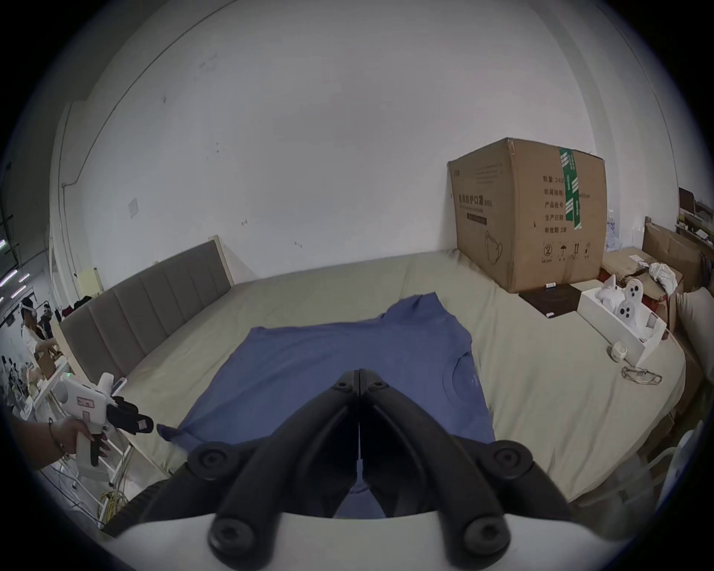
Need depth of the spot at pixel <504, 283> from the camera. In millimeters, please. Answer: Around 623 mm
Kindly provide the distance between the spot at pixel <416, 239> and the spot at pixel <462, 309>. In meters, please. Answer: Around 0.679 m
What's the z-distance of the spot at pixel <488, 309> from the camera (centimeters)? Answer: Around 53.6 cm
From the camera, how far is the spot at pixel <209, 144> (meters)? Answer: Around 0.988 m
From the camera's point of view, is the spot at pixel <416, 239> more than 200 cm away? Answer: No
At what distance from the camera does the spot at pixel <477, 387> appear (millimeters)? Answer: Around 322 mm
